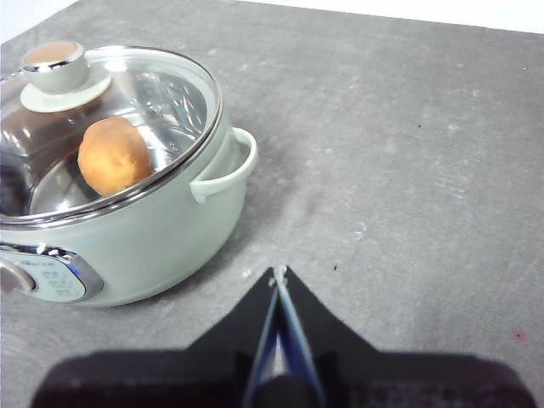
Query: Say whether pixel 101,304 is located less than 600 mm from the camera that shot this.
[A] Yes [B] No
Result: [A] Yes
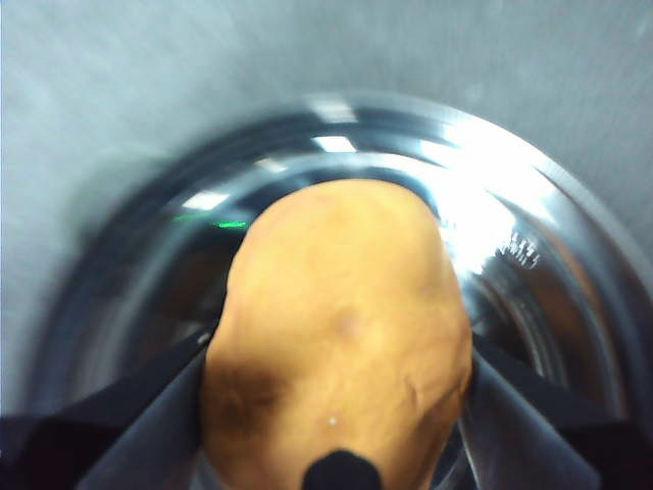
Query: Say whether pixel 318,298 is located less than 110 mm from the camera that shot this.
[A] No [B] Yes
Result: [B] Yes
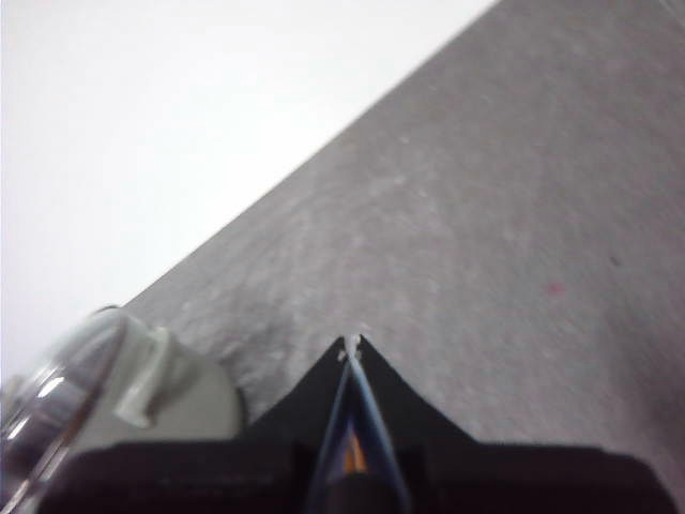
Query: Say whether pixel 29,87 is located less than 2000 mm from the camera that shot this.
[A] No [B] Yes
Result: [B] Yes
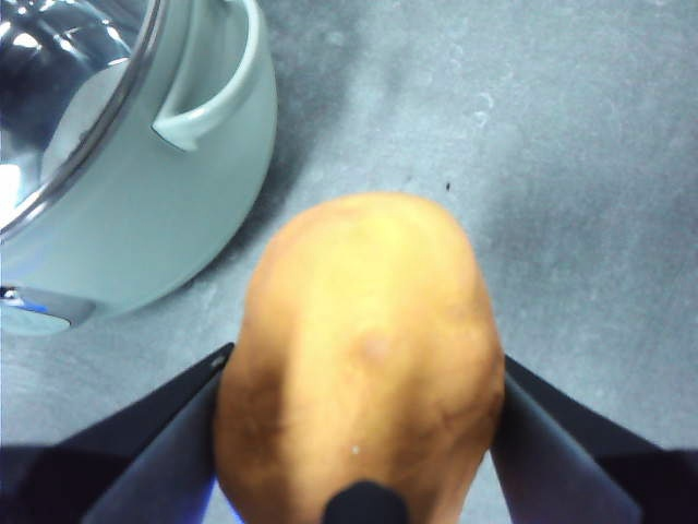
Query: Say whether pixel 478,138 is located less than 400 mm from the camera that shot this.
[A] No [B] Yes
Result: [B] Yes
